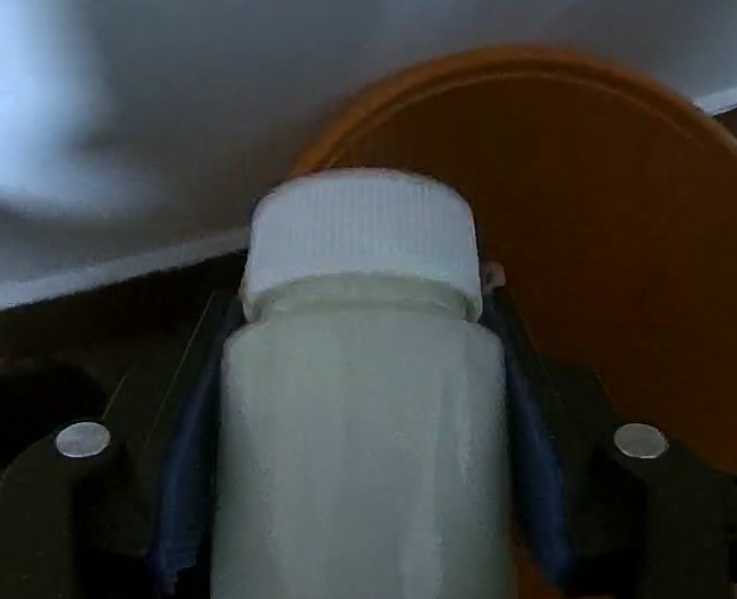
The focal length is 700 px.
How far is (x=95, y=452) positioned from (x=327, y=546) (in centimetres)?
2.9

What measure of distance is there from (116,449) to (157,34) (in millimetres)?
141

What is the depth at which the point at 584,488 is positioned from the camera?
78 mm

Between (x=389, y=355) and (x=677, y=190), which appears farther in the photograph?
(x=677, y=190)

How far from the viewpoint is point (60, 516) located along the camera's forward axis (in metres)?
0.068

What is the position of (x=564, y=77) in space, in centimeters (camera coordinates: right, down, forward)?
(8.2, -8.9, 27.0)

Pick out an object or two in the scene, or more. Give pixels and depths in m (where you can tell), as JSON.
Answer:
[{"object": "orange bin", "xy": [599, 246]}, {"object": "white bottle", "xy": [366, 462], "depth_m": 0.084}]

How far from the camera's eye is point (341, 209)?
10.1 cm

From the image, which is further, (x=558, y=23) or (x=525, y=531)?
(x=558, y=23)

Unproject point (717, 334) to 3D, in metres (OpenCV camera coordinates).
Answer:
(0.167, 0.024, 0.310)

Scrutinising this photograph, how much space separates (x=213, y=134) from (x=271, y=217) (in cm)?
17.1

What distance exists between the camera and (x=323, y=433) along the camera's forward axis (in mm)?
86

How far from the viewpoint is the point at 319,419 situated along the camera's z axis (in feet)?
0.284

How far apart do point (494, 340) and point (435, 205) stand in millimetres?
22

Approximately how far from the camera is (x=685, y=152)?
27.8cm

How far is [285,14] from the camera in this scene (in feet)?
0.629

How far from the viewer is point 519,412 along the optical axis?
0.094m

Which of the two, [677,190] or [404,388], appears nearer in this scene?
[404,388]
